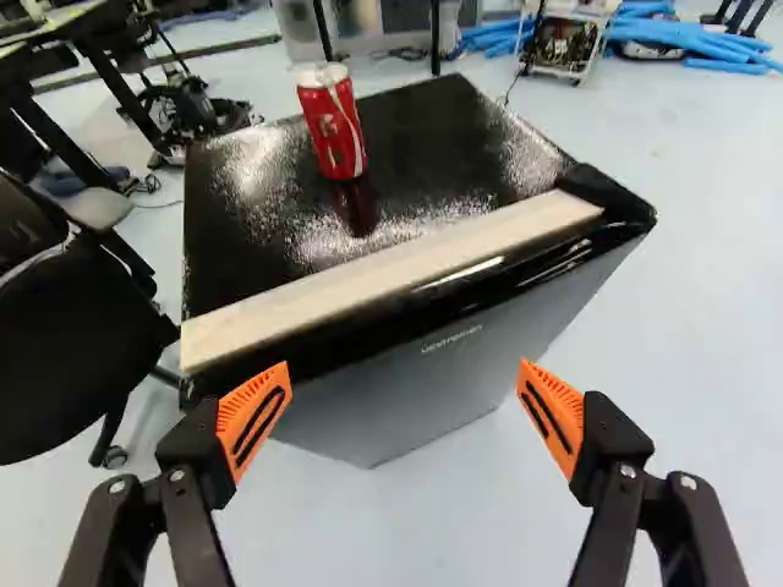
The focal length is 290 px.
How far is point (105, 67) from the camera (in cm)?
148.4
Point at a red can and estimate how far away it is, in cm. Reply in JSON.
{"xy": [324, 88], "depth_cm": 28.3}
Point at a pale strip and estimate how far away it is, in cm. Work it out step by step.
Position in the image: (316, 299)
Edges: (181, 349), (579, 198)
Size in pixels = √((579 - 181)² + (349 - 198)²) = 426 px
Real size ≈ 41.3 cm
Distance = focal length · real size / size in pixels = 290 · 41.3 / 426 = 28.1 cm
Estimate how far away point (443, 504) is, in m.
0.832
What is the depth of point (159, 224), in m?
1.590
